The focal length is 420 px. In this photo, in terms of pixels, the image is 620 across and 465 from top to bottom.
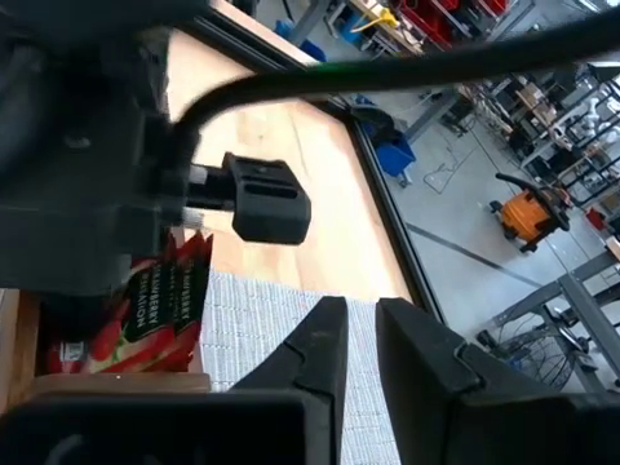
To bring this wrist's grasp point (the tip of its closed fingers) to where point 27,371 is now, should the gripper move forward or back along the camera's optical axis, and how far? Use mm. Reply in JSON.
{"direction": "forward", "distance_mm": 51}

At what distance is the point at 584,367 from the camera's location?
2.254 meters

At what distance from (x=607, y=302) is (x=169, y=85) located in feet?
9.611

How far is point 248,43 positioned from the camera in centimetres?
58.9

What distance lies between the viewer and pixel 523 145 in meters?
4.631

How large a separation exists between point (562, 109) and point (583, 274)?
2.788m

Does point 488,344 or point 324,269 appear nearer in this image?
point 324,269

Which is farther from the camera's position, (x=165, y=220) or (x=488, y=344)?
(x=488, y=344)

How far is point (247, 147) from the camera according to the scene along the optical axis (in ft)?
1.470

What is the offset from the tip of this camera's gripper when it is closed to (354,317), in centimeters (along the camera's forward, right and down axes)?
(27.4, 2.8, 5.9)

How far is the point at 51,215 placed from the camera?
9.4cm

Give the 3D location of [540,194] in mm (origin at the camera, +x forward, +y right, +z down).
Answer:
(3596, 2022, -333)

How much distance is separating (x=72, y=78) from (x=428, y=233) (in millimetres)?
2757

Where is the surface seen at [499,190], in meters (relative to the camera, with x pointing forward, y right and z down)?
(4.620, 2.123, -0.470)

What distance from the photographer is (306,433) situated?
0.035 m

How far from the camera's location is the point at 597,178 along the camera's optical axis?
4364 millimetres

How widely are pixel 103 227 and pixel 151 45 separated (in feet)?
0.227

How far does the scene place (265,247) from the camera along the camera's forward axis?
36.7 cm

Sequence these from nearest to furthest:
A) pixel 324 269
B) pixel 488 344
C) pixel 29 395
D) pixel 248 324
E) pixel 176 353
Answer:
pixel 29 395
pixel 176 353
pixel 248 324
pixel 324 269
pixel 488 344

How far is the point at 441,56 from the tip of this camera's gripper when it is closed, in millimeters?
62

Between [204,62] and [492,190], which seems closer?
[204,62]

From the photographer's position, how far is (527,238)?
3.727 m

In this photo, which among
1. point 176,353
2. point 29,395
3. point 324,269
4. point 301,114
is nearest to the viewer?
point 29,395

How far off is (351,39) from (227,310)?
152.13 inches

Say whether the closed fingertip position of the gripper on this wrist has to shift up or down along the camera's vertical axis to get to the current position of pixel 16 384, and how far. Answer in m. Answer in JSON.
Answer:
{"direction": "down", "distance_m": 0.037}

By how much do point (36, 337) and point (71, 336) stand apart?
2.1 centimetres

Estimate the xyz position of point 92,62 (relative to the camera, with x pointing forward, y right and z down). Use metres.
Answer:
(0.128, -0.066, -0.052)
